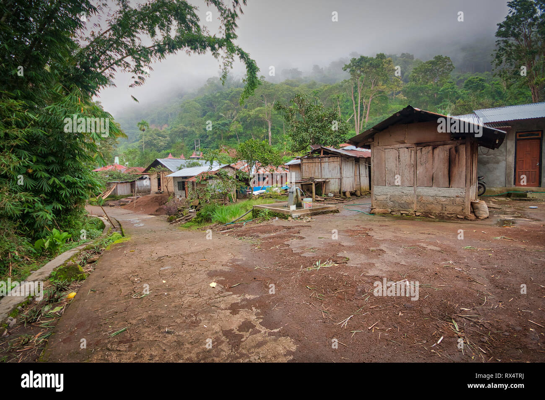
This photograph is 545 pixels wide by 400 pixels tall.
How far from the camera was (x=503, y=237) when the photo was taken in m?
5.58

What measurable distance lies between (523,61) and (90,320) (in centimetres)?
2945

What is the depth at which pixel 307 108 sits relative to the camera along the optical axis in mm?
22859

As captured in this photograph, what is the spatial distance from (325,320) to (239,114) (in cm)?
5194

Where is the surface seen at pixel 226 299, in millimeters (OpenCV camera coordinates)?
(-630, 1353, 3420)

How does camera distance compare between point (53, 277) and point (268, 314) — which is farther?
point (53, 277)

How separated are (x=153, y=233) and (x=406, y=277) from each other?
10.9 m

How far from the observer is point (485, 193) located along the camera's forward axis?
42.5 ft

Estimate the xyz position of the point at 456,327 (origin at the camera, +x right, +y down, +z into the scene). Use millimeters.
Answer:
(1872, 1300, 2562)

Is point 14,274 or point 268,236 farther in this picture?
point 268,236

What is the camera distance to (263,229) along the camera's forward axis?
8.07 metres

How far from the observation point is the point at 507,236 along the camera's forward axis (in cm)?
571

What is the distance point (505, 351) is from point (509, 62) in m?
27.5

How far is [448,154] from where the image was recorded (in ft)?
26.3

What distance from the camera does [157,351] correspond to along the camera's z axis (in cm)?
241

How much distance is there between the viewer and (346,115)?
4650 centimetres

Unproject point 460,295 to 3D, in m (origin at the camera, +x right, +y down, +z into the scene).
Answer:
(2.34, 1.19, 3.14)

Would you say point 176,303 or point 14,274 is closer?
point 176,303

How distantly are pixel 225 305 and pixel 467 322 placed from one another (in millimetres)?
2720

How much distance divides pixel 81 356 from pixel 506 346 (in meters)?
3.95

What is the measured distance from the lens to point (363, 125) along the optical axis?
42.7m
